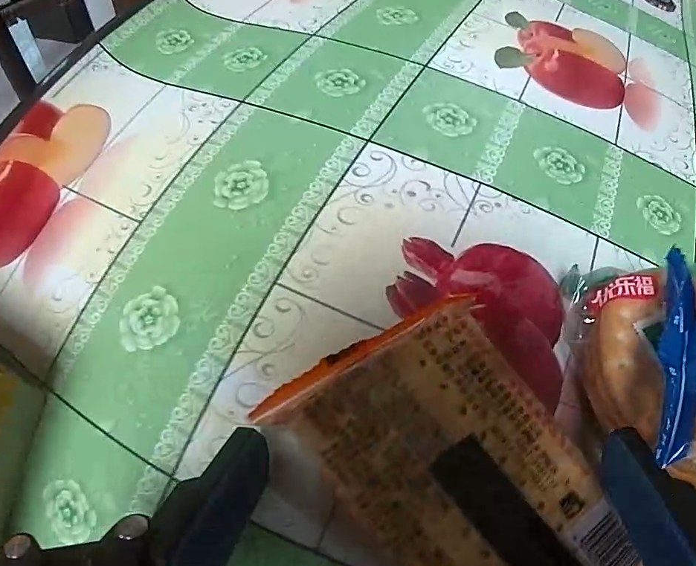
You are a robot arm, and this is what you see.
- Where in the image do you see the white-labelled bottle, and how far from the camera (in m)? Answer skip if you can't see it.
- skip
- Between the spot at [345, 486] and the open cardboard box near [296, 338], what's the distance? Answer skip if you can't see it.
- skip
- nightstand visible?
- no
